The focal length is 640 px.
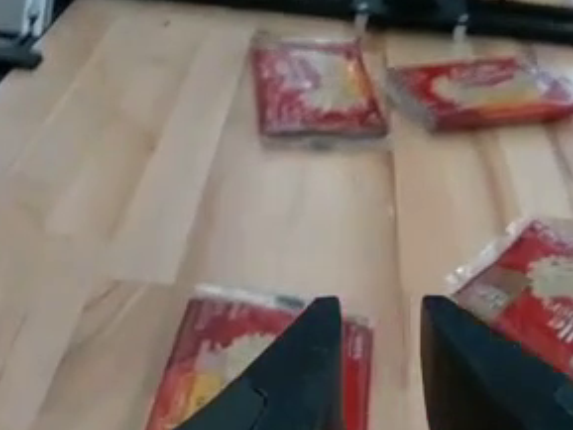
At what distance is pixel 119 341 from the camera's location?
354mm

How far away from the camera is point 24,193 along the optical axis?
444 mm

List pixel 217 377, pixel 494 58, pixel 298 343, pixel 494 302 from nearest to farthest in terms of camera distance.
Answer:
1. pixel 298 343
2. pixel 217 377
3. pixel 494 302
4. pixel 494 58

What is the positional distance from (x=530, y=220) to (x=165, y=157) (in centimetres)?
27.2

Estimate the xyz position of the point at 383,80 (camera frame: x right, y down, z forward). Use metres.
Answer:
(0.092, -0.126, 0.598)

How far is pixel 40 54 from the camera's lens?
23.02 inches

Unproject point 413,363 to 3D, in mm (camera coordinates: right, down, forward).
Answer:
(71, 82, 352)

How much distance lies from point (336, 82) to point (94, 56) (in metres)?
0.225

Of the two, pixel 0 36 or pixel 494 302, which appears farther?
pixel 0 36

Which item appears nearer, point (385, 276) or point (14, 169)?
point (385, 276)

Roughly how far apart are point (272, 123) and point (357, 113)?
73mm

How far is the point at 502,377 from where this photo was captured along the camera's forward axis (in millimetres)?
74

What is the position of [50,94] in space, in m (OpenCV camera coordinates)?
(-0.194, -0.100, 0.542)

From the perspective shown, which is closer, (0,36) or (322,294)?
(322,294)

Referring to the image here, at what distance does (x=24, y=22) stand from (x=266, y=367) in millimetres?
630

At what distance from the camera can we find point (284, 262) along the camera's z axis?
1.339ft

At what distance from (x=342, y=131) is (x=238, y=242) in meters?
0.143

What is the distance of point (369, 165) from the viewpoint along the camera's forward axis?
0.494 m

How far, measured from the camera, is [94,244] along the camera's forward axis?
0.410m

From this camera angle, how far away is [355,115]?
52.3 centimetres

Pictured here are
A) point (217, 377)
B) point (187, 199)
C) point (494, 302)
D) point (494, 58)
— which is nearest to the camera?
point (217, 377)

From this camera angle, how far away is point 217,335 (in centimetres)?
34.5

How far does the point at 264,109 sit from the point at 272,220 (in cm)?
12.1
